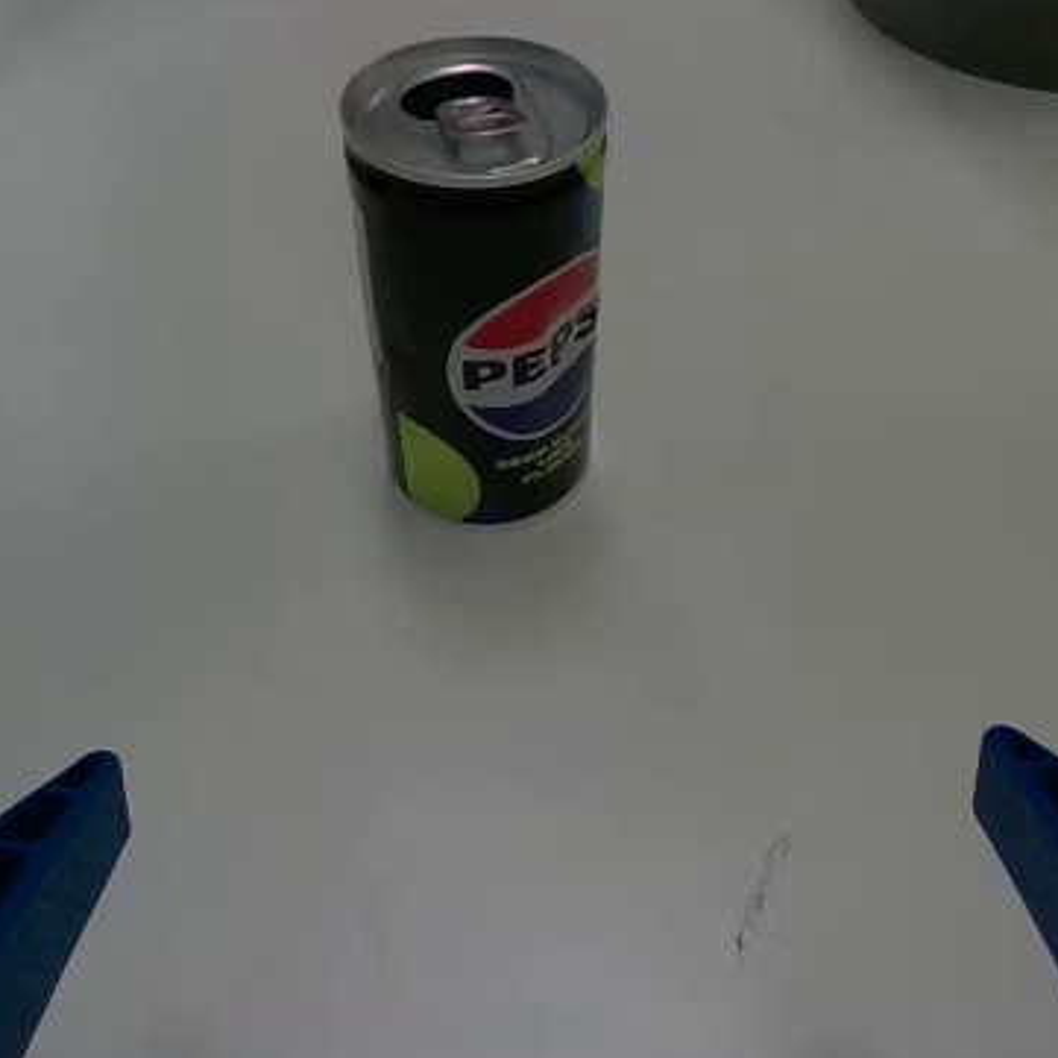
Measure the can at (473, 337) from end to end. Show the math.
True size ≈ 10.9 cm
Opposite edges: (473, 39), (473, 523)
Size in pixels = 523 - 39 = 484 px
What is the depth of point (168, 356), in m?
0.313
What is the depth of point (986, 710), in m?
0.248
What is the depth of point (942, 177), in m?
0.383
